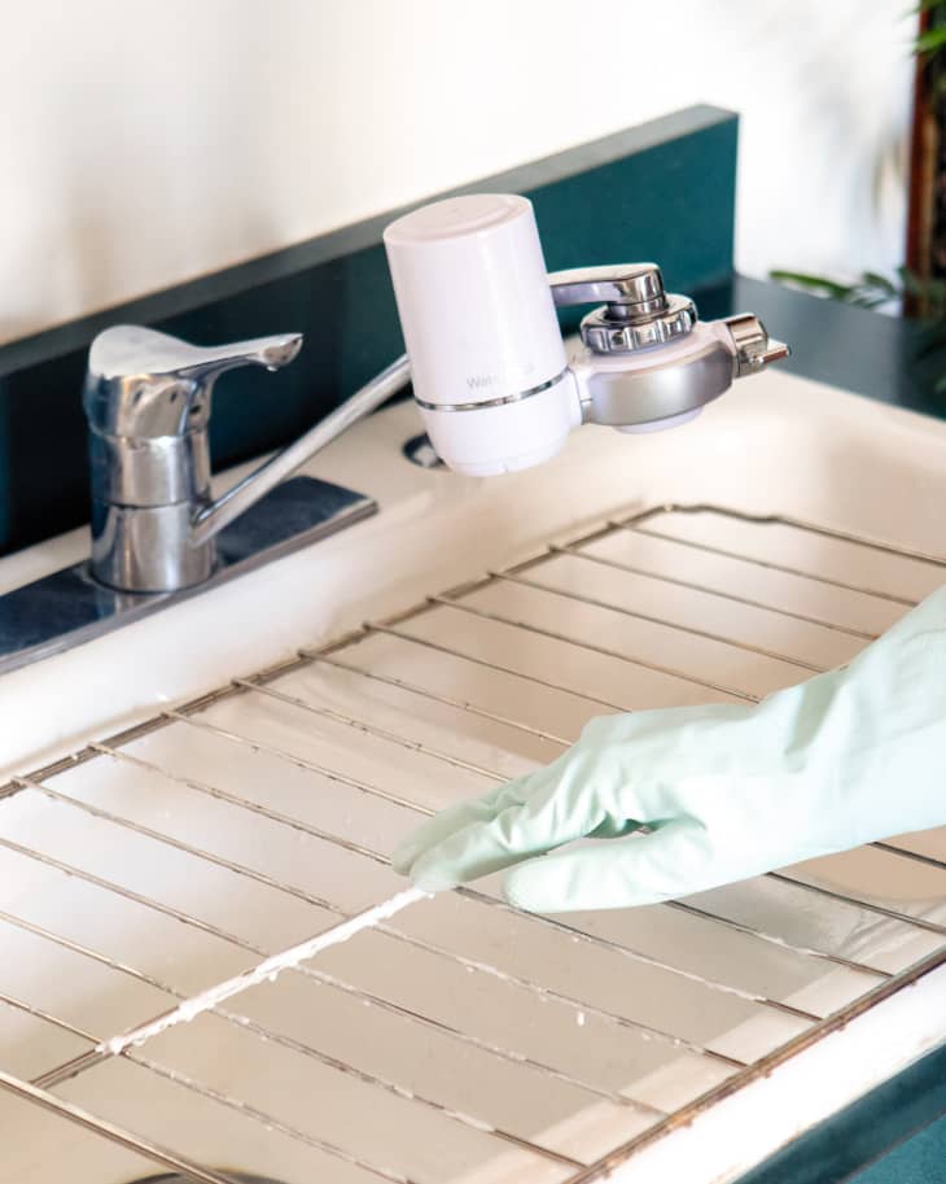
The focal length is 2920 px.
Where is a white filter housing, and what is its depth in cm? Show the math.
Position in the image: (481, 333)
Opposite edges: (450, 199), (512, 468)
Size in pixels = sqrt((512 - 450)**2 + (468 - 199)**2) = 276 px
Physical size ~ 12.1 cm
Distance = focal length * physical size / size in pixels = 2920 * 12.1 / 276 = 128.0 cm
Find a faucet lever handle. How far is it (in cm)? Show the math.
Position in the image: (166, 379)
Opposite edges: (83, 397), (301, 345)
Size in pixels = sqrt((301 - 83)**2 + (397 - 345)**2) = 224 px
Physical size ~ 10.6 cm
Distance = focal length * physical size / size in pixels = 2920 * 10.6 / 224 = 138.2 cm
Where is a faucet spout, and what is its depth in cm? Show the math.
Position in the image: (298, 451)
Opposite edges: (189, 540), (407, 366)
Size in pixels = sqrt((407 - 189)**2 + (540 - 366)**2) = 279 px
Physical size ~ 13.4 cm
Distance = focal length * physical size / size in pixels = 2920 * 13.4 / 279 = 140.2 cm
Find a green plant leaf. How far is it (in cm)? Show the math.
Position in the image: (813, 283)
Opposite edges: (769, 272), (850, 292)
Size in pixels = sqrt((850 - 769)**2 + (292 - 272)**2) = 83 px
Physical size ~ 5.6 cm
Distance = focal length * physical size / size in pixels = 2920 * 5.6 / 83 = 197.0 cm
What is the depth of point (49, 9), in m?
1.453
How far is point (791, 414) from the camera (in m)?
1.651
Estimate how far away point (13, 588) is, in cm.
146.3
